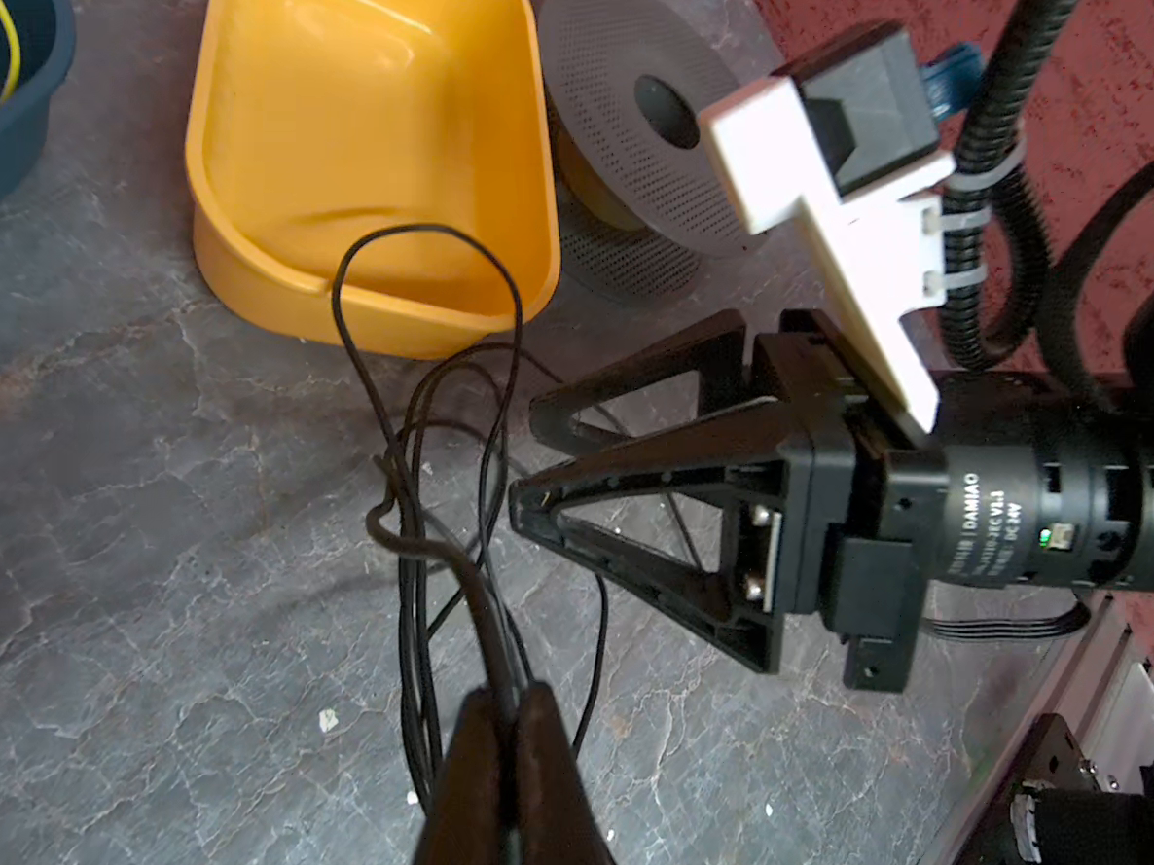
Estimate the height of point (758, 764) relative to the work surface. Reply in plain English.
Its height is 0.0 centimetres.
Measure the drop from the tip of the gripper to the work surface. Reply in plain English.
I'd estimate 18.4 centimetres.
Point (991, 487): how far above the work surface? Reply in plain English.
Its height is 19.7 centimetres.
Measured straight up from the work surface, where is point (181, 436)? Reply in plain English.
It's 0.0 centimetres up.
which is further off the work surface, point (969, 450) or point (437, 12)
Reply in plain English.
Point (969, 450) is higher.
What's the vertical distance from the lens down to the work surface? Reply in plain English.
The camera is at 27.7 centimetres.
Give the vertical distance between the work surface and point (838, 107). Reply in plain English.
Its height is 22.2 centimetres.
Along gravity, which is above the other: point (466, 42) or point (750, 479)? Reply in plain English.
Point (750, 479) is higher.
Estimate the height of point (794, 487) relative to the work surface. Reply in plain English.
It's 18.2 centimetres up.
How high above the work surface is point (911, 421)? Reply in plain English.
Its height is 19.7 centimetres.
